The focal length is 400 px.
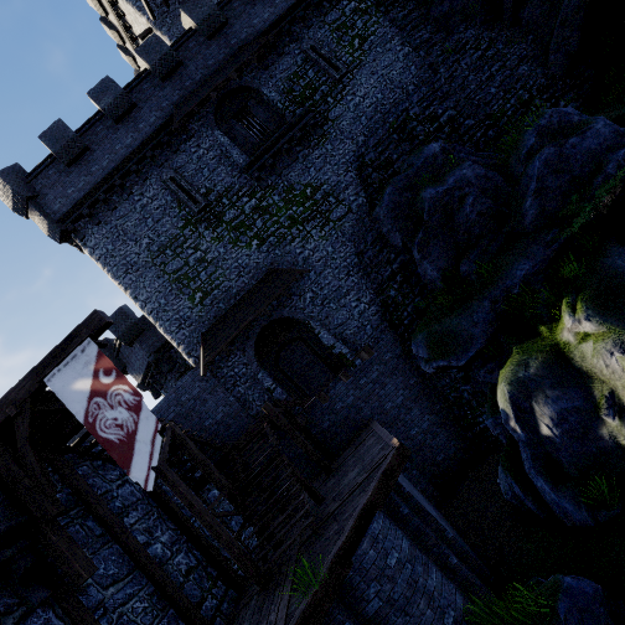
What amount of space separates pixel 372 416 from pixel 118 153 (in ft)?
55.0

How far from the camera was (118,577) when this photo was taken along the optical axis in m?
8.02

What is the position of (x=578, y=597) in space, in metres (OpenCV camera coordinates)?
(4.34, 4.66, 6.18)

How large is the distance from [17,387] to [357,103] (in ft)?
59.8

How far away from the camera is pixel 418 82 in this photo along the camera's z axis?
19.5 m

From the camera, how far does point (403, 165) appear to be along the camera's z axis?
1713 centimetres

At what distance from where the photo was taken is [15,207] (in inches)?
747

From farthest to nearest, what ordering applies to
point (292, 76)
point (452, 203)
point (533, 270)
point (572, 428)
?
point (292, 76)
point (452, 203)
point (533, 270)
point (572, 428)

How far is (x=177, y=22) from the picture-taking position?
27208 millimetres

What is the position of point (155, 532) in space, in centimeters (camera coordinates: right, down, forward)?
(-408, 576, 1009)

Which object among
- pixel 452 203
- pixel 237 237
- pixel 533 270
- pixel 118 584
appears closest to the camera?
pixel 118 584

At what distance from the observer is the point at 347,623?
6698 millimetres

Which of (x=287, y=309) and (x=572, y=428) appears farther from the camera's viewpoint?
(x=287, y=309)

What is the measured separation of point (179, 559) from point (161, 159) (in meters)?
17.0

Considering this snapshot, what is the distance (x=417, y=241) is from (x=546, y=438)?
8187 millimetres

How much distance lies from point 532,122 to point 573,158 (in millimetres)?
2699

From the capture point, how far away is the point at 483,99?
1852 centimetres

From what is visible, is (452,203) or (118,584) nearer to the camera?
(118,584)

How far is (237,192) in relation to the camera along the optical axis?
18.9m

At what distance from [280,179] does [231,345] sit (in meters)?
8.08

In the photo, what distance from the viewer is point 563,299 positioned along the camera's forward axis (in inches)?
405

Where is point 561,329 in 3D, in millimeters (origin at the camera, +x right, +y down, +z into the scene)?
(6431, 464, 10165)

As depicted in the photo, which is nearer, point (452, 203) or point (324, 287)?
point (452, 203)
